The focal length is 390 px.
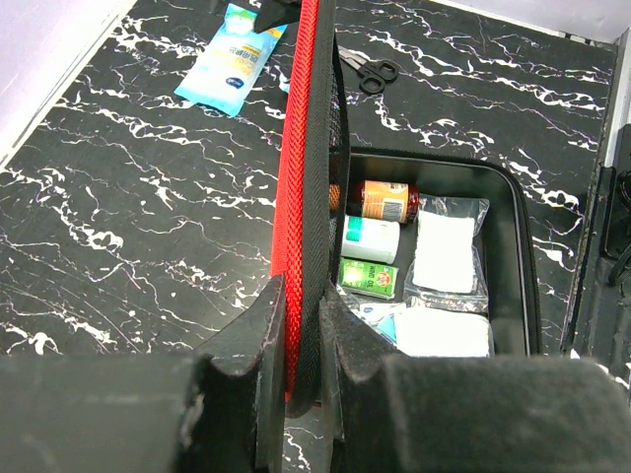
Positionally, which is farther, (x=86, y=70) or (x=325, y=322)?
(x=86, y=70)

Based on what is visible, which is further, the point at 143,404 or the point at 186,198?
the point at 186,198

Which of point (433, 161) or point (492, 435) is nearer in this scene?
point (492, 435)

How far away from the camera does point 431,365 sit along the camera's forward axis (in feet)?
0.110

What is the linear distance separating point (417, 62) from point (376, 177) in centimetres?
23.5

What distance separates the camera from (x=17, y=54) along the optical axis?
494mm

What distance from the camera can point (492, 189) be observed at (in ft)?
1.354

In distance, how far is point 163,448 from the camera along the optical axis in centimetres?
3.2

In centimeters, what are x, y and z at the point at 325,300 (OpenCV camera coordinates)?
(0.5, 1.8, 11.7)

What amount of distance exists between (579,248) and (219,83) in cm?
50.1

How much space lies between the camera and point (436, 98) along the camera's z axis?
52.9cm

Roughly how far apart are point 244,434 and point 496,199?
1.380ft

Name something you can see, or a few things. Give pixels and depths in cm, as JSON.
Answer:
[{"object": "medicine kit", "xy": [297, 177], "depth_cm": 13.1}]

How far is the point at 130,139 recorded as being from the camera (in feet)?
1.666

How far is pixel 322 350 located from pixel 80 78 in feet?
2.003

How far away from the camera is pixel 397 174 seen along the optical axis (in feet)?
1.394

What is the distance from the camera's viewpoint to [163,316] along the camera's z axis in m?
0.425

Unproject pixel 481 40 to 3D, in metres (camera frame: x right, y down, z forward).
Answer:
(0.256, -0.293, 0.566)
